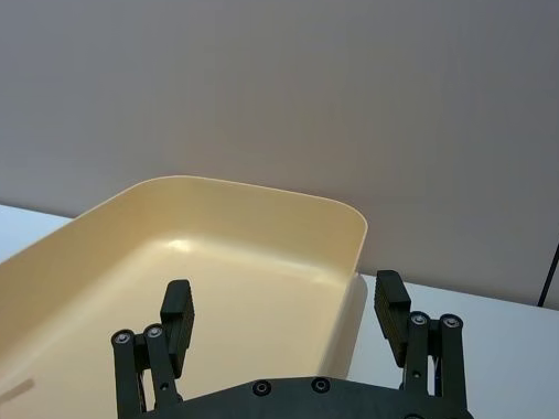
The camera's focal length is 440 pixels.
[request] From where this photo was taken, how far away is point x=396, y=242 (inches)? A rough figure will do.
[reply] The camera is 17 inches from point x=396, y=242.
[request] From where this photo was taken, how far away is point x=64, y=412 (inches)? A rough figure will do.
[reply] The camera is 12 inches from point x=64, y=412.
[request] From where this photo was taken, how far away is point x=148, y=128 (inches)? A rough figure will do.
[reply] The camera is 18 inches from point x=148, y=128.
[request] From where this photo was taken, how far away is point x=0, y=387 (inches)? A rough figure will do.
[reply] The camera is 13 inches from point x=0, y=387.
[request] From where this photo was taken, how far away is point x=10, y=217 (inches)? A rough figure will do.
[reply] The camera is 22 inches from point x=10, y=217.
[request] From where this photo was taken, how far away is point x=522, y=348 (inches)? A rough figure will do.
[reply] The camera is 14 inches from point x=522, y=348.
